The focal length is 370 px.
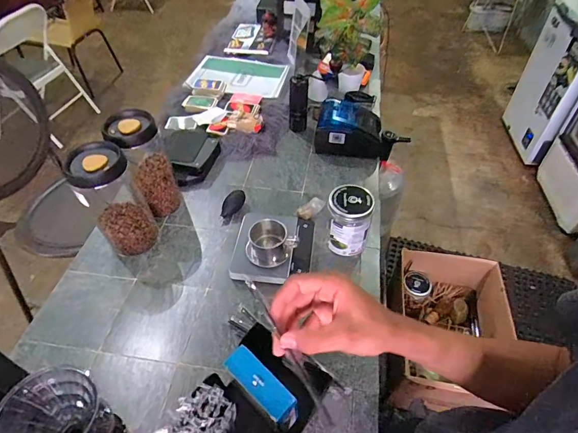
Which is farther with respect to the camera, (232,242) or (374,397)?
(232,242)

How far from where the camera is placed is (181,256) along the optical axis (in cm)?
79.9

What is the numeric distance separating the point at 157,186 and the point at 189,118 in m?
0.327

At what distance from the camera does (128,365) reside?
642mm

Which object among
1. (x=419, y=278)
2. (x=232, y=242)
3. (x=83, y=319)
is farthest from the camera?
(x=419, y=278)

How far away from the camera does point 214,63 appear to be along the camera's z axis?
137.1cm

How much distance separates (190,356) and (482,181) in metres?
2.543

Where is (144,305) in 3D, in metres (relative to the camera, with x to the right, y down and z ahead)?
(-0.278, 0.172, 0.723)

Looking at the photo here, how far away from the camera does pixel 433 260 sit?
3.833 feet

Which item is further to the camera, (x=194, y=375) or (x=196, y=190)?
(x=196, y=190)

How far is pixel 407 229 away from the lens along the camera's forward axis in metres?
2.113

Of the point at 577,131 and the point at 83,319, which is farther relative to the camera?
the point at 577,131

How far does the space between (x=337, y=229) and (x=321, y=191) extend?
0.209 metres

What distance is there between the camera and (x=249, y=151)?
100.6 cm

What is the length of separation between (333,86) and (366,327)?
986 mm

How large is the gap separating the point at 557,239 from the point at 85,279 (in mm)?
2535

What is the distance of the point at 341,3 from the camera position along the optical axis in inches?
41.55

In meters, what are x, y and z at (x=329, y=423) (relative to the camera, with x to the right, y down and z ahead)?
(0.064, 0.322, 0.572)

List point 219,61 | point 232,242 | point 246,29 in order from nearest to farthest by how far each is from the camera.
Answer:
point 232,242, point 219,61, point 246,29

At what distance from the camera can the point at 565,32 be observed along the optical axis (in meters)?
2.184

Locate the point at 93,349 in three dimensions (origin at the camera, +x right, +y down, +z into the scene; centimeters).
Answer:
(-34.3, 23.5, 66.4)

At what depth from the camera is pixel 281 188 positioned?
0.939 m

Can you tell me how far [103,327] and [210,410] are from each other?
388mm
